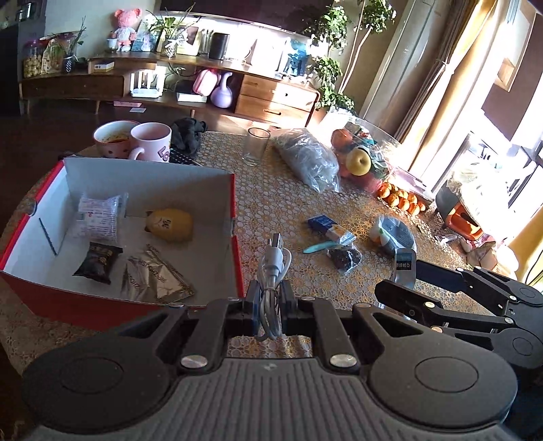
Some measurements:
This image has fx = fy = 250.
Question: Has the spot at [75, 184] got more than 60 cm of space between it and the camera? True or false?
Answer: False.

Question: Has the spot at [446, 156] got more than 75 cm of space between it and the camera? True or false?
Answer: True.

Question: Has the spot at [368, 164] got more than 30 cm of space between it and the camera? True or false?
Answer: True.

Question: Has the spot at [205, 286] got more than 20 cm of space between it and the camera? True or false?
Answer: True.

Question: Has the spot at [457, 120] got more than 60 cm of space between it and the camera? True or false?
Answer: True.

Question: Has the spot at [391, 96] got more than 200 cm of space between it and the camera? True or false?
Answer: False.

